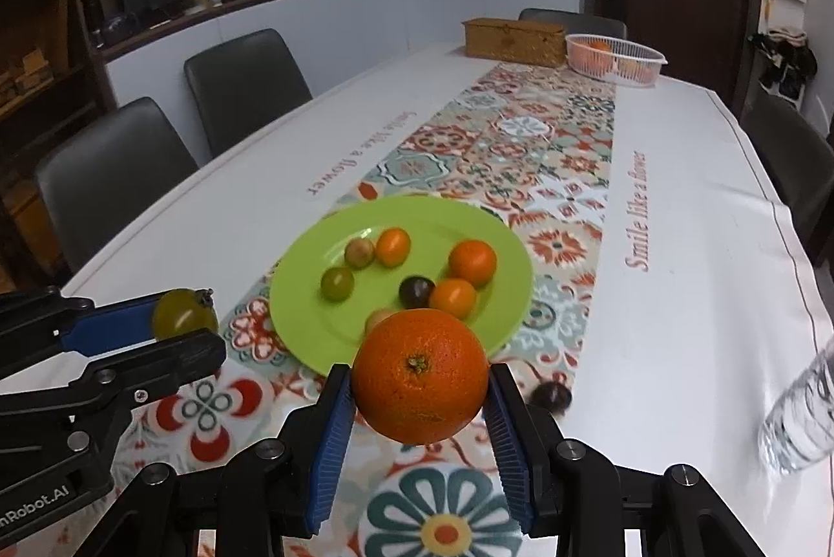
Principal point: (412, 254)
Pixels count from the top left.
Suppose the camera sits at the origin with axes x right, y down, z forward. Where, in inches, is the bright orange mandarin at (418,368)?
[0.0, 1.1, 4.1]
